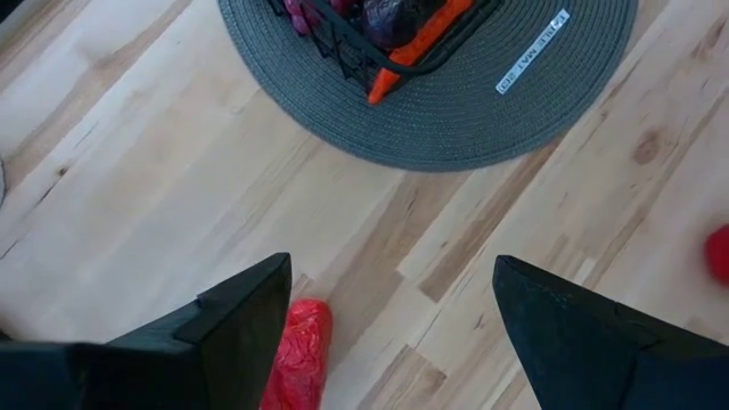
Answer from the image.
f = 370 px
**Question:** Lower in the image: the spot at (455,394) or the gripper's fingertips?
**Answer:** the spot at (455,394)

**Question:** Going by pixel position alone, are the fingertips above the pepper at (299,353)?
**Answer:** yes

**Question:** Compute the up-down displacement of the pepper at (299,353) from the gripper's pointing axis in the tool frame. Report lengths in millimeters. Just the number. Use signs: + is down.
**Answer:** +110

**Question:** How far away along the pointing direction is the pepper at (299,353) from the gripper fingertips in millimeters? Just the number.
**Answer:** 91

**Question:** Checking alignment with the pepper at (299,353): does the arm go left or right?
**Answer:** left

